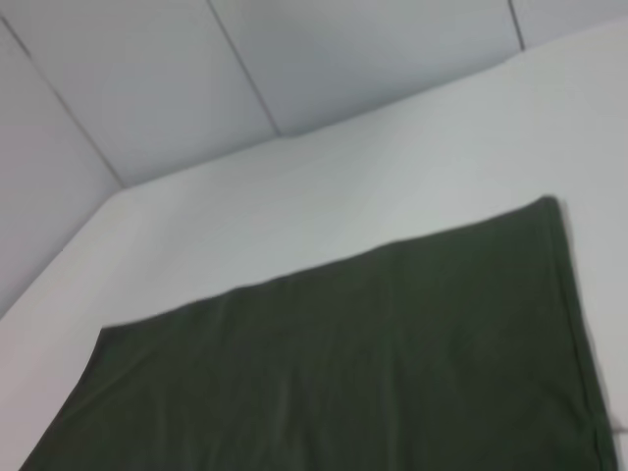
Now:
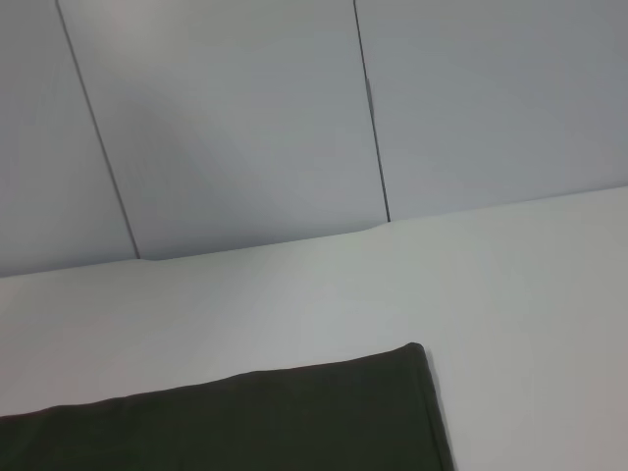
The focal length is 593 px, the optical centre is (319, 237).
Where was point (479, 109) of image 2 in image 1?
out of view
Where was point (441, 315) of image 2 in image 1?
[576, 159]
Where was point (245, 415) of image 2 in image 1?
[389, 284]
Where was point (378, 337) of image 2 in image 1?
[509, 192]
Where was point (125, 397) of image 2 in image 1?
[287, 275]
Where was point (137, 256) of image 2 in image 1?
[278, 134]
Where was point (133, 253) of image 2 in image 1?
[273, 132]
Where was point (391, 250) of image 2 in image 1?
[523, 88]
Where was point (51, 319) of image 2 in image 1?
[217, 208]
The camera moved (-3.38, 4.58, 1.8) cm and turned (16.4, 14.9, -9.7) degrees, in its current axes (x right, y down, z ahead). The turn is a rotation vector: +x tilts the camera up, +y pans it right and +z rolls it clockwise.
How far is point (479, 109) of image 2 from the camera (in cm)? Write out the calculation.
Same point in image 1: out of view, so can't triangulate
Depth by eye ≈ 75.9 cm
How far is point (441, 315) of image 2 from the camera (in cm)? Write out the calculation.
Same point in image 1: (576, 159)
Lens distortion: small
With the camera's turn undone = (576, 159) rotated by (-16.4, -14.9, 9.7) degrees = (404, 359)
Shift in y = 359 − 315 = 44 px
Pixels from centre = 359 − 237 = 122 px
Depth = (focal length × move down − pixels from centre × move ahead) / shift = (593 × 4.58 − 122 × 1.8) / 44 = (2715.94 − 219.6) / 44 = 2496.34 / 44 = 56.7 cm
